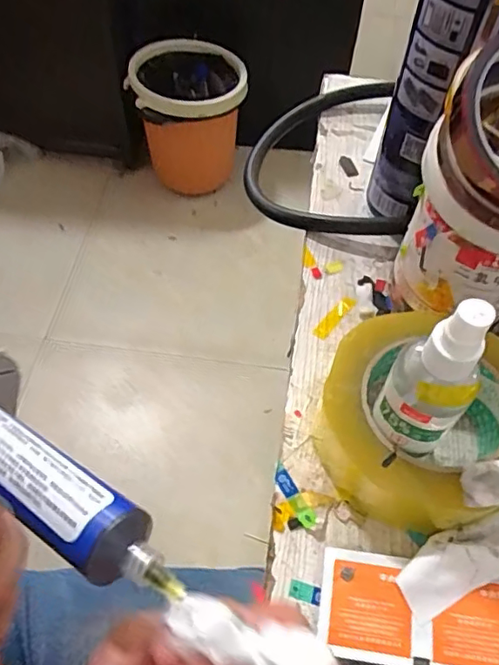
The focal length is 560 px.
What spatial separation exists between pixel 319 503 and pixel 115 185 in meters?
1.332

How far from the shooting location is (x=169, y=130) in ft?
4.754

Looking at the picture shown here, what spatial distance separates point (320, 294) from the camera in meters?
0.392

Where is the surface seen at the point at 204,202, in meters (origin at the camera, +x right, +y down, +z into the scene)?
(-0.118, -0.340, 1.473)

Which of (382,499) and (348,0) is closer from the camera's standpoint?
(382,499)

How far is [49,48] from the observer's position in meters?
1.447

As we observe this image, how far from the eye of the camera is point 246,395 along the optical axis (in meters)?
1.180

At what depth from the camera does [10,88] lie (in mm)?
1510

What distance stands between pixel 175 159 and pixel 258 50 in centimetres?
33.3

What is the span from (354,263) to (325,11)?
1.026m

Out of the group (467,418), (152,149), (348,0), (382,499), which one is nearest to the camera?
(382,499)

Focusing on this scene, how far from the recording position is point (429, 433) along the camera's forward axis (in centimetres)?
26.6

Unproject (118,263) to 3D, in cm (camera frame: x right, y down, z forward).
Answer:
(-32.5, -17.2, 140.7)

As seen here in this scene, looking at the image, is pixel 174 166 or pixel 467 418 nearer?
pixel 467 418

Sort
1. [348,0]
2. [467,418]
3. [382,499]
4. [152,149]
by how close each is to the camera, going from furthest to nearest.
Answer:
[152,149], [348,0], [467,418], [382,499]

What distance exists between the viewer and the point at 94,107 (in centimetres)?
147.7

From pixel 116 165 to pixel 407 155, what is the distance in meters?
1.257

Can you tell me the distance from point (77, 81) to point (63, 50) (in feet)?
0.246

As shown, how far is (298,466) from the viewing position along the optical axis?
32.3 cm

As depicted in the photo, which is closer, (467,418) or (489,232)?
(489,232)

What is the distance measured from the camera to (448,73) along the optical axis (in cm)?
32.3

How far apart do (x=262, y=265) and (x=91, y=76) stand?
648 millimetres

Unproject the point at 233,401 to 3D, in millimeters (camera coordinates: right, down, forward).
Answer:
(-33, 145, 1174)
